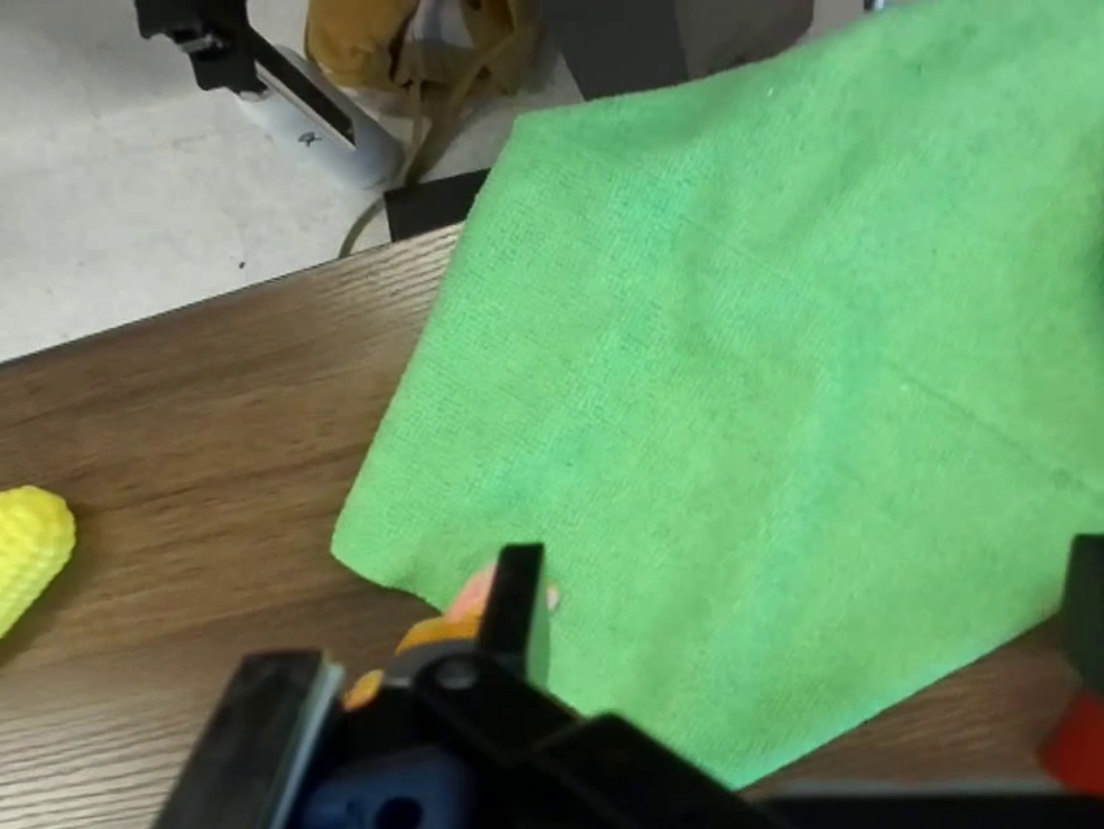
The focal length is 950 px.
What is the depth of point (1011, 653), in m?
0.289
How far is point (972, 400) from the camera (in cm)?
28.8
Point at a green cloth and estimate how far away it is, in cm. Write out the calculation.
Pixel: (805, 365)
Endpoints: (780, 55), (780, 768)
Size in the image = 768 - 55 = 713 px
True size ~ 22.1 cm
Depth = focal length * true size / size in the image = 950 * 22.1 / 713 = 29.4 cm
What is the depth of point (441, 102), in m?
0.962
